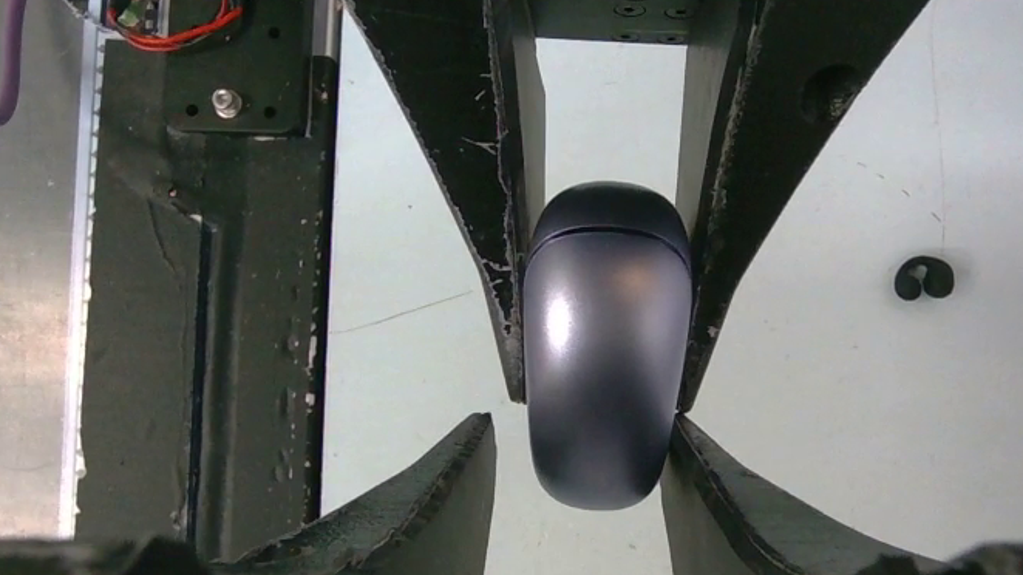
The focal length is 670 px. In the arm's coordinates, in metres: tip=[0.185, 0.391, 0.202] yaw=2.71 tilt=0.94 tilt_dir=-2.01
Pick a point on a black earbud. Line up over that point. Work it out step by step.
Black earbud: pixel (926, 277)
Spot straight below the gripper: (576, 426)
Gap right in the image ≈ 0.171 m
Gap up in the image ≈ 0.063 m
Image right, in the arm's axes = (cos(yaw), sin(yaw)) = (cos(2.71), sin(2.71)) = (-0.908, 0.418)
Image up, in the arm's axes = (-sin(yaw), cos(yaw)) = (-0.418, -0.908)
Move = gap right · image right + gap up · image up = 0.171 · (-0.908, 0.418) + 0.063 · (-0.418, -0.908) = (-0.182, 0.014) m
New position = tip + move = (0.185, 0.391) + (-0.182, 0.014) = (0.003, 0.405) m
Distance to move = √((-0.182)² + 0.014²) = 0.183 m
Lined up to begin with (within 0.02 m)? 0.183 ≥ 0.02, so no
